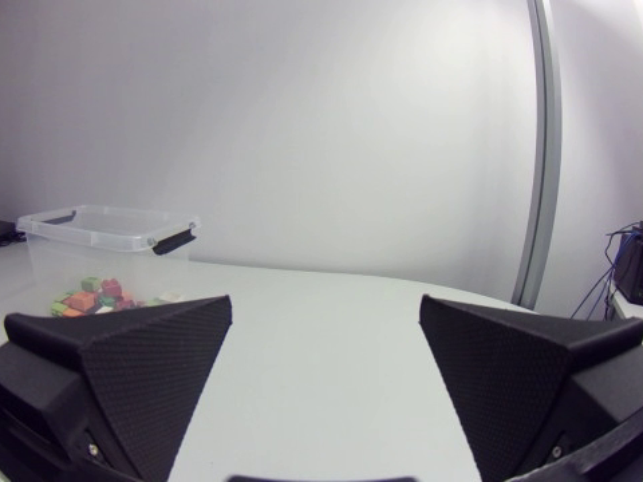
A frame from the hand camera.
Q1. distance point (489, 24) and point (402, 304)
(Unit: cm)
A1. 90.3 cm

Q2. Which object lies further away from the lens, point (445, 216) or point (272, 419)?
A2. point (445, 216)

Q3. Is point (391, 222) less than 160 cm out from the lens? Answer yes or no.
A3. yes

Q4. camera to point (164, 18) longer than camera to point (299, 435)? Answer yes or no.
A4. yes

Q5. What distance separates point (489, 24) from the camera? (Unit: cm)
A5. 68.1 cm

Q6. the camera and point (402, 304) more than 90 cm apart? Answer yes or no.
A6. no

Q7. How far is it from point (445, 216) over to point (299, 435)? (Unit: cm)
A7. 71.8 cm

